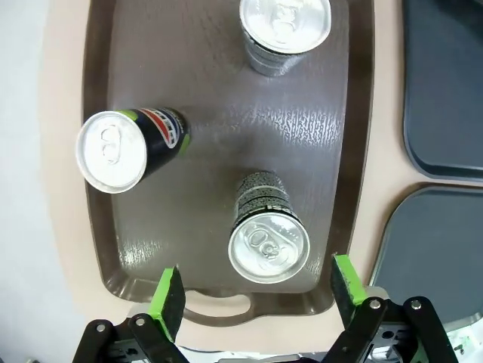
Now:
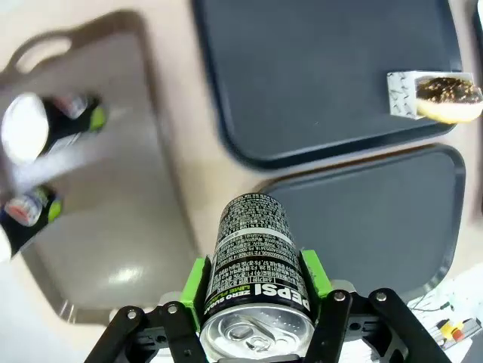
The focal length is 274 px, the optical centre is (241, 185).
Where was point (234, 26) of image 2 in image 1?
[432, 36]
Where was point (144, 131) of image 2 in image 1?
[335, 92]
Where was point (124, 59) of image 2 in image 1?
[335, 13]
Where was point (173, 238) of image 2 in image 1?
[315, 218]
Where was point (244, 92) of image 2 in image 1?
[428, 96]
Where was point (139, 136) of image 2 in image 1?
[328, 95]
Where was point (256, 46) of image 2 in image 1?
[443, 62]
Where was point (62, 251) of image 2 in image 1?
[153, 202]
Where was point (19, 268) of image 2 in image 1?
[66, 210]
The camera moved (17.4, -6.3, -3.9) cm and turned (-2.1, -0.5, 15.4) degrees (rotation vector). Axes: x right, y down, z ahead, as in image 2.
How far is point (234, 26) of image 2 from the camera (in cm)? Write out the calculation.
Same point in image 1: (432, 36)
Lens distortion: too large to triangulate
Depth ≈ 25.4 cm
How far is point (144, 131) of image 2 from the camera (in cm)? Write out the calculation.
Same point in image 1: (335, 92)
Lens distortion: too large to triangulate
Depth ≈ 28.5 cm
